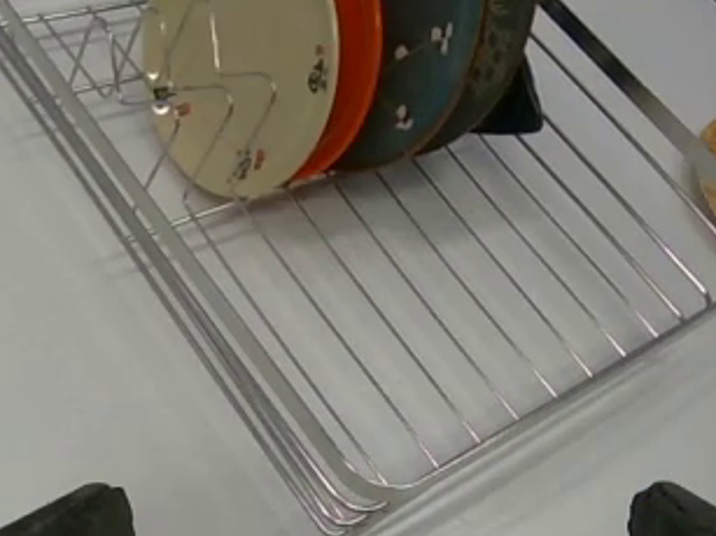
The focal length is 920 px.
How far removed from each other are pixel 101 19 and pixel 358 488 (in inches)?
15.34

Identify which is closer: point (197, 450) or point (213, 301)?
point (213, 301)

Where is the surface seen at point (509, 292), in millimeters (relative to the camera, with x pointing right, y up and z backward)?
(94, -16, -563)

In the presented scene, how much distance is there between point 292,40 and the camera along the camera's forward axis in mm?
491

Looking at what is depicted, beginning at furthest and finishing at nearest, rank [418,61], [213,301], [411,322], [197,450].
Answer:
1. [411,322]
2. [418,61]
3. [197,450]
4. [213,301]

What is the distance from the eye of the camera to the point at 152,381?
46.7 centimetres

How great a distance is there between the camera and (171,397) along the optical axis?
46.4 cm

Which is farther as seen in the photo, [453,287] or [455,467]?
[453,287]

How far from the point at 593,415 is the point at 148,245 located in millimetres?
271

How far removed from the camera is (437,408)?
1.629 feet

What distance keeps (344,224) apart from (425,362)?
0.339ft

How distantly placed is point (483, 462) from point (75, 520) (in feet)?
1.253

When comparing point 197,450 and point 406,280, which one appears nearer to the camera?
point 197,450

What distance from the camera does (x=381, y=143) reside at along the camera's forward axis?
51.4 cm

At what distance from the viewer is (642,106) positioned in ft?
1.855

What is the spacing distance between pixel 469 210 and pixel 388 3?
15.1cm

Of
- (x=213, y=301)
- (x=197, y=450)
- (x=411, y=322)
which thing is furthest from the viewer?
(x=411, y=322)

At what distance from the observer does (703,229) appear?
0.648 meters

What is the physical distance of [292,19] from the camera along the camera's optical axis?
49.0cm

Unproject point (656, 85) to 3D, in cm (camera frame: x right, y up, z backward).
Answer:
(23.9, 14.5, -74.0)

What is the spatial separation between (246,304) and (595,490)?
0.721 feet

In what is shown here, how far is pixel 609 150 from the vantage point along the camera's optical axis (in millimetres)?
674

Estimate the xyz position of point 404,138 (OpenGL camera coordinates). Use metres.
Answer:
(0.026, 0.068, -0.502)
